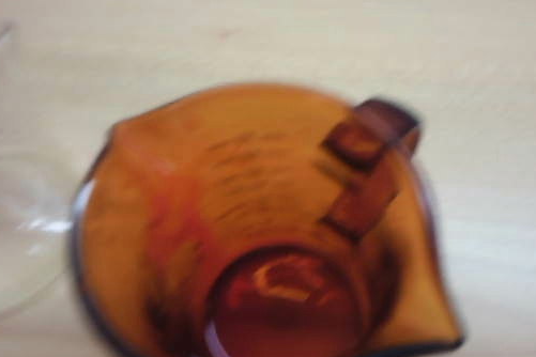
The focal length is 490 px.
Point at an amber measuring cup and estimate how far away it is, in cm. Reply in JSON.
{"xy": [255, 248], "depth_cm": 13.8}
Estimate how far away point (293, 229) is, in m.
0.13
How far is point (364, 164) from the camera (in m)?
0.10
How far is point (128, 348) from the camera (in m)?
0.07
